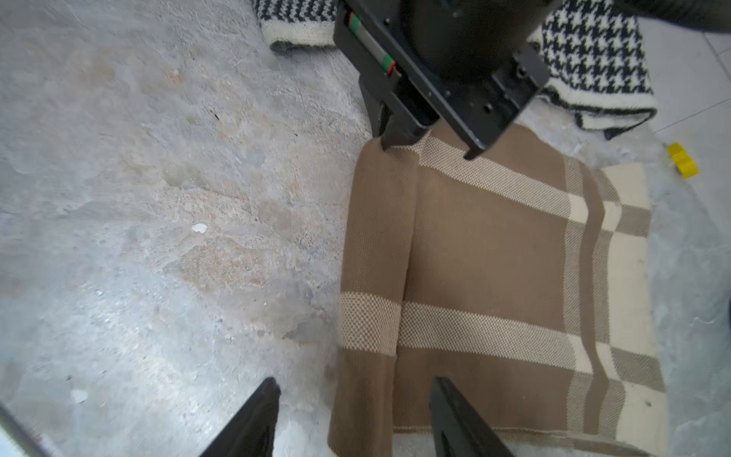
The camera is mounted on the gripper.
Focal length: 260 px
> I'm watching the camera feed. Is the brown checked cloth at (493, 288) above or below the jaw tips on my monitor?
above
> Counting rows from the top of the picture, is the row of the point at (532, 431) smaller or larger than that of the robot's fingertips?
larger
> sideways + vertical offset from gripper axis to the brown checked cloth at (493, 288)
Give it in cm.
right 13.1cm and down 6.1cm
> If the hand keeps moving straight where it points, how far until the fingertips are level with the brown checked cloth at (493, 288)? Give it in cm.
about 13.9cm
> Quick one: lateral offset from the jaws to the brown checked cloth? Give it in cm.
right 13.1cm
